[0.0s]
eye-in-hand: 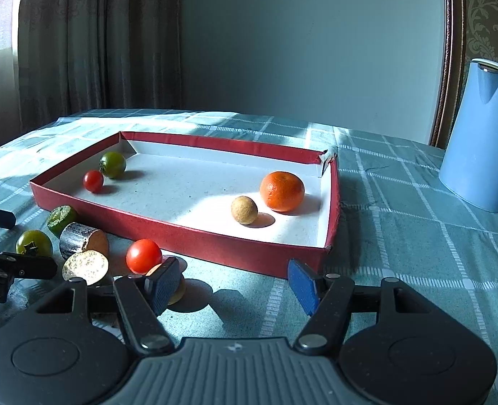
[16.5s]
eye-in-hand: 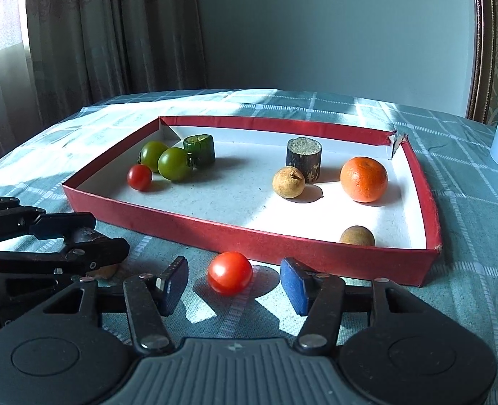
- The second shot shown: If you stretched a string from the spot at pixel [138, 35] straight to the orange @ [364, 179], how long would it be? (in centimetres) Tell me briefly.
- About 104.6 cm apart.
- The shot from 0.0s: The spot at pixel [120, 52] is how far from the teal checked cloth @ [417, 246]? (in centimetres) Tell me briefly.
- About 117.3 cm, straight-line.
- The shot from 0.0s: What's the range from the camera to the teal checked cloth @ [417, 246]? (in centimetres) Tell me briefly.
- Somewhere near 22.8 cm.
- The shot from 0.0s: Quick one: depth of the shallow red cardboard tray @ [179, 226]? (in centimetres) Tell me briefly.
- Close to 18.8 cm.
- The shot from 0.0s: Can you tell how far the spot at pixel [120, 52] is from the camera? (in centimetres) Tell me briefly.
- Depth: 89.7 cm.
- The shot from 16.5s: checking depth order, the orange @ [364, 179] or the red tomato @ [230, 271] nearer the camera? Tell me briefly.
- The nearer one is the red tomato.
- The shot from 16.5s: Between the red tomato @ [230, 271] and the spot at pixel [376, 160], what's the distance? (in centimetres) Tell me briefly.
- Close to 22.8 cm.
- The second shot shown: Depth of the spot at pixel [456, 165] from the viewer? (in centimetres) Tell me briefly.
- It's 28.3 cm away.
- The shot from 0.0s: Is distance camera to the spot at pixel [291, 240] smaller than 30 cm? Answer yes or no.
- yes
